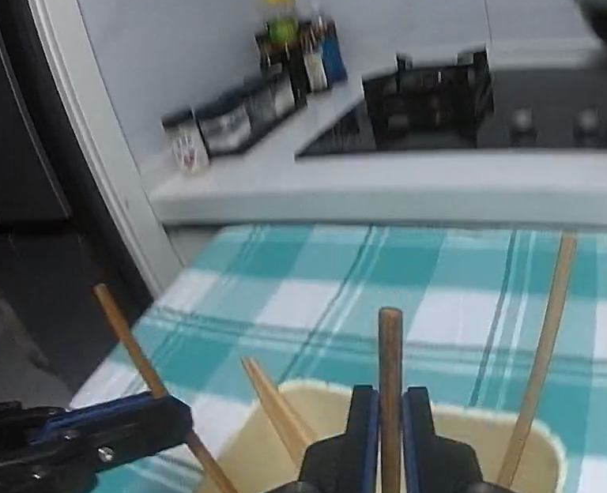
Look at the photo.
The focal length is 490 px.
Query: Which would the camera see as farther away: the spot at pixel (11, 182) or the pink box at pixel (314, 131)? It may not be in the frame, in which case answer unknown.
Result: unknown
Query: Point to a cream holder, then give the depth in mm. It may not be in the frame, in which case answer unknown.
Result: (541, 456), 177 millimetres
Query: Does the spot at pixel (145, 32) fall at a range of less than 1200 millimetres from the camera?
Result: Yes
